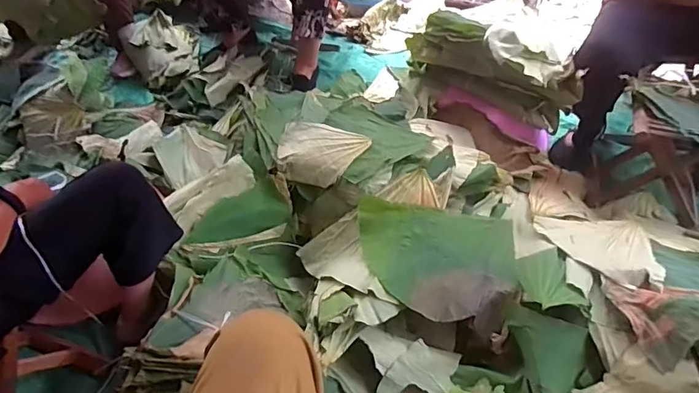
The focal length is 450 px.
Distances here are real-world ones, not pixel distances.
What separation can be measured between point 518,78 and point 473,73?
12.6 cm

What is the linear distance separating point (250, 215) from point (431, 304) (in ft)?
1.675

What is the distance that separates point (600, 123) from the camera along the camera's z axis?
1.394 m

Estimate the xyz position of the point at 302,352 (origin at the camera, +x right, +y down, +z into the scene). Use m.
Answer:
(-0.057, 0.189, 0.550)

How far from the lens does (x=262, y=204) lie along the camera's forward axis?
117.9 cm

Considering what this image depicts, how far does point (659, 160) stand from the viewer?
1165 mm

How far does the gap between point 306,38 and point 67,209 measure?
1061 mm

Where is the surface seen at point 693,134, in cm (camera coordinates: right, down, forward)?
(78.2, -14.0, 103.4)

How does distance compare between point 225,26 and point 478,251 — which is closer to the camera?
point 478,251

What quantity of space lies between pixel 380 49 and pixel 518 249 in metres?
1.296

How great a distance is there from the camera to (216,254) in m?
1.097

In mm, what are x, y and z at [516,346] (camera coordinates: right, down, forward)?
(338, 303, 921)

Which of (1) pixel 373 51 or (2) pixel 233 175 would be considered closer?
(2) pixel 233 175

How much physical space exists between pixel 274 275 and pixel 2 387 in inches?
22.16

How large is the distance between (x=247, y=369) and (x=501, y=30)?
1049mm

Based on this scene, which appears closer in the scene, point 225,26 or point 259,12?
point 225,26

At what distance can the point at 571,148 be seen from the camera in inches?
57.76

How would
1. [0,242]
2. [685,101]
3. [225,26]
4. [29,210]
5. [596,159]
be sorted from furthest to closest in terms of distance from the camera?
1. [225,26]
2. [596,159]
3. [685,101]
4. [29,210]
5. [0,242]

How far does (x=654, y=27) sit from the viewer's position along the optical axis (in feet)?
4.349

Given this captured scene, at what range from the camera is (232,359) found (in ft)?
1.678

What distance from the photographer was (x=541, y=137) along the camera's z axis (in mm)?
1520

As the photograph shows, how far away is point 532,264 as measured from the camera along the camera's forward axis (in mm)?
963

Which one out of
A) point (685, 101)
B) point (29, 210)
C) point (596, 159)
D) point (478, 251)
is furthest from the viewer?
point (596, 159)
